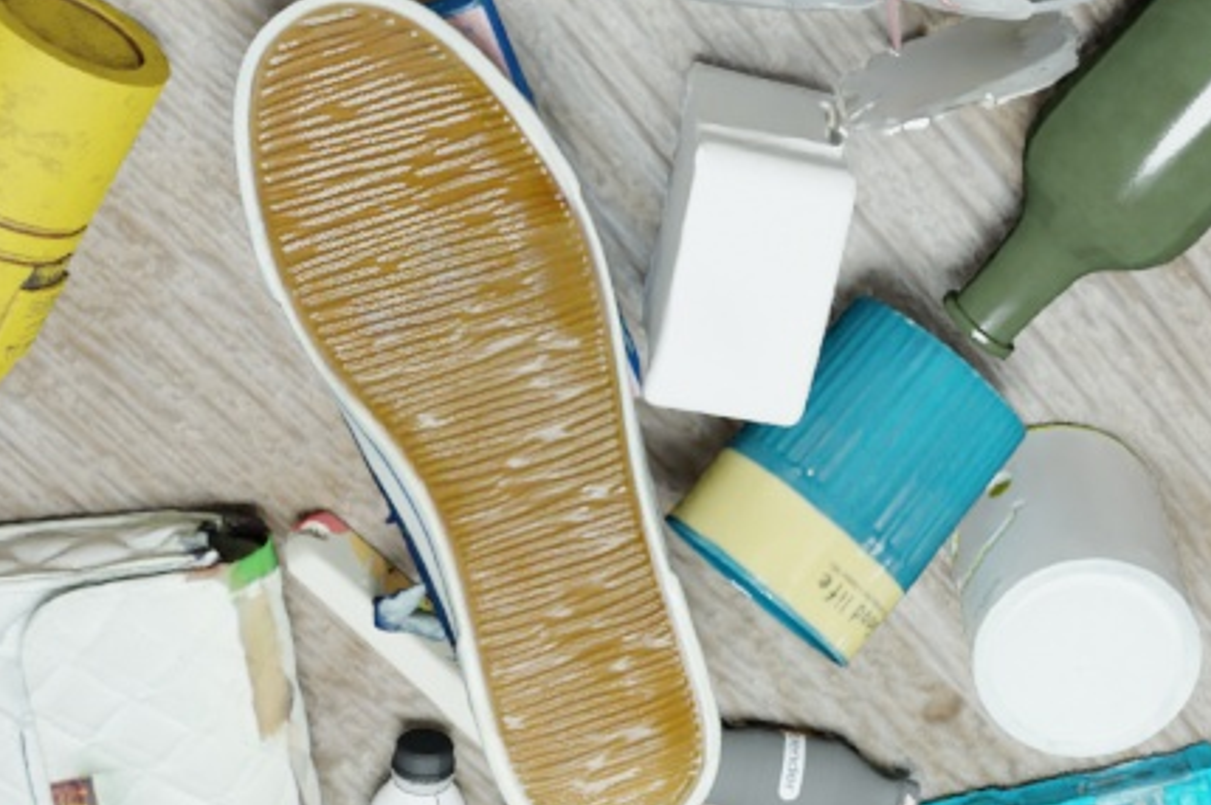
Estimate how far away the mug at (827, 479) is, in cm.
91.9
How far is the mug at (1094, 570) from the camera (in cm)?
93.2
